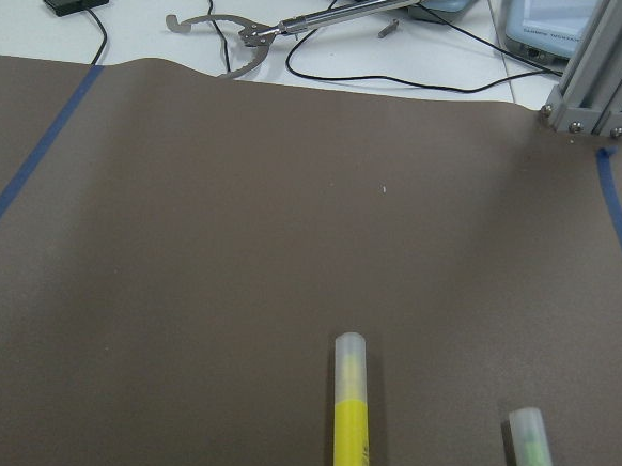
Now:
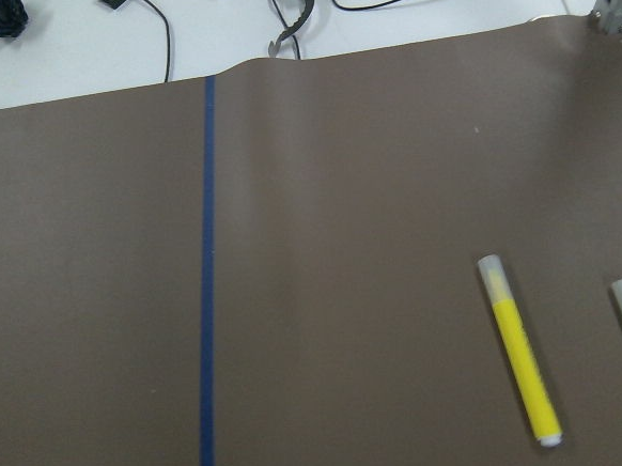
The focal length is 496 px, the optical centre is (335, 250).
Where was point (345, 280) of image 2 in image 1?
[144, 322]
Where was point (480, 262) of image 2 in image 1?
[338, 340]
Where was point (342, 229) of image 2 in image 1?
[172, 257]
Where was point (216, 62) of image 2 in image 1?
hidden
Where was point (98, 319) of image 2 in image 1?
out of view
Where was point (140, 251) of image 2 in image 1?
out of view
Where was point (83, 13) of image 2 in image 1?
[28, 10]
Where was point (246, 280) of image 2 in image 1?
[8, 289]
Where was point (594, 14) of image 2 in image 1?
[545, 108]
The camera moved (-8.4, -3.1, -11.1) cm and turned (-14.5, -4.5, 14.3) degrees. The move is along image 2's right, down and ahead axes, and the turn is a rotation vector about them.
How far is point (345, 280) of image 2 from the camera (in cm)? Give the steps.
In image 1: (144, 322)
Lens distortion: small
With the camera's turn undone = (144, 322) rotated by (14.5, 4.5, -14.3) degrees = (197, 235)
Disparity in x = 197 - 345 = -148 px
Pixels from centre = 197 - 335 = -138 px
Depth = (focal length * move right - pixels from centre * move ahead) / disparity = (496 * (-8.4) - (-138) * (-11.1)) / (-148) = (-4166.4 - 1531.8) / (-148) = -5698.2 / (-148) = 38.5 cm
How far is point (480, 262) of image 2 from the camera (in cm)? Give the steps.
In image 1: (338, 340)
Lens distortion: small
With the camera's turn undone = (338, 340) rotated by (14.5, 4.5, -14.3) degrees = (383, 206)
Disparity in x = 383 - 480 = -97 px
Pixels from centre = 383 - 335 = 48 px
Depth = (focal length * move right - pixels from centre * move ahead) / disparity = (496 * (-8.4) - 48 * (-11.1)) / (-97) = (-4166.4 - (-532.8)) / (-97) = -3633.6 / (-97) = 37.5 cm
